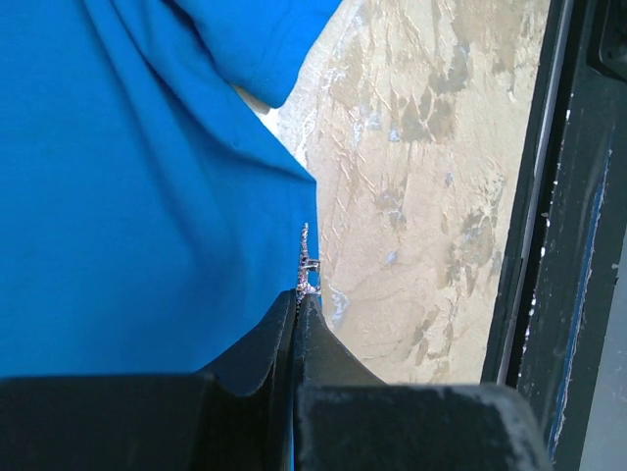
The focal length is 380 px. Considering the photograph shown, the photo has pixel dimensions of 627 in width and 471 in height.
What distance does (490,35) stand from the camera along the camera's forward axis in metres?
0.267

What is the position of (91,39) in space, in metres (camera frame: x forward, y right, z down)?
(0.156, -0.094, -0.082)

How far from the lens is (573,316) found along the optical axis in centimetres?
33.5

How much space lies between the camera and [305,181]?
0.205 meters

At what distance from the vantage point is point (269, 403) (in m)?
0.061

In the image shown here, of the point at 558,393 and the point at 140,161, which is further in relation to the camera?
the point at 558,393

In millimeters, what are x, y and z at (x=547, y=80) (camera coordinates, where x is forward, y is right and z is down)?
(302, 182, -126)

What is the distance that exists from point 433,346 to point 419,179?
11.8 cm

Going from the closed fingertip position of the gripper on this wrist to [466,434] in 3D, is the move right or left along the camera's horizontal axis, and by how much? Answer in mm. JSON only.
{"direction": "right", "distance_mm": 20}

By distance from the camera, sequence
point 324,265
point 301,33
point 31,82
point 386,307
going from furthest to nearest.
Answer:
1. point 386,307
2. point 324,265
3. point 301,33
4. point 31,82

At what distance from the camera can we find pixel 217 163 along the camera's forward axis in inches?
7.25

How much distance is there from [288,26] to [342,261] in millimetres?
130

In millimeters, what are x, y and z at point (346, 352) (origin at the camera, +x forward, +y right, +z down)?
(90, 6, 27)

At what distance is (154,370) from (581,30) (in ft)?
1.300

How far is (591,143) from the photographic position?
1.065 ft

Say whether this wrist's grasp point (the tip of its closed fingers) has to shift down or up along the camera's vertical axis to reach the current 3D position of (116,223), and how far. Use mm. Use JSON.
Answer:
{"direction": "up", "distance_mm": 31}

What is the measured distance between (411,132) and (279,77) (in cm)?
9.8

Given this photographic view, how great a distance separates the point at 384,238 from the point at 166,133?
0.139 meters

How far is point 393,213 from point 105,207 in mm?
160

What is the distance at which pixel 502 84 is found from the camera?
277mm

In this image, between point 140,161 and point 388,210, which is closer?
point 140,161

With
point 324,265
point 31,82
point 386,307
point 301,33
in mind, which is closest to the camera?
point 31,82

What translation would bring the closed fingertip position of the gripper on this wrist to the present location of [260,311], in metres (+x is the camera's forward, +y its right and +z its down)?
(0.054, -0.023, 0.014)

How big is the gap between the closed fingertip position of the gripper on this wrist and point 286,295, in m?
0.010

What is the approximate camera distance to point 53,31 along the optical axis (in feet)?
0.492

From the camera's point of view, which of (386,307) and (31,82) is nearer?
(31,82)

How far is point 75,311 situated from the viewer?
0.539 feet
